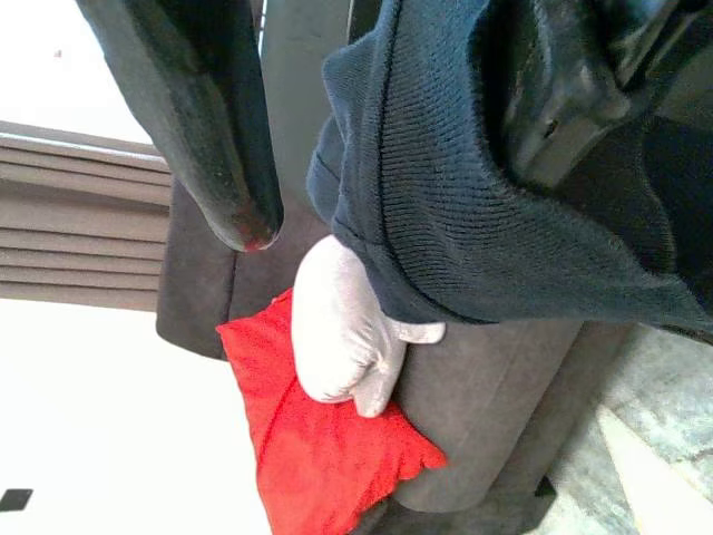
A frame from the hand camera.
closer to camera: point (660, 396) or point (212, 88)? Point (212, 88).
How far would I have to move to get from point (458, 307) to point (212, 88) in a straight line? 7.9 cm.
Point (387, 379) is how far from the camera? 61.6 cm.
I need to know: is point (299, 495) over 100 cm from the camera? No.
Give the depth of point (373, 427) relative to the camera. 65.4 cm.
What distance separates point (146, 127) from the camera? 6.6 cm.
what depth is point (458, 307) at 11.5 cm.
